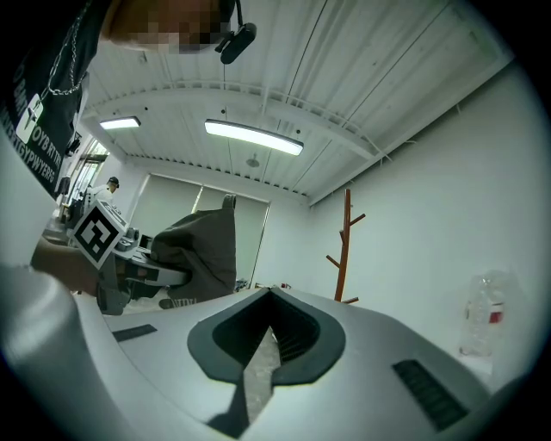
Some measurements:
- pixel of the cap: (202, 251)
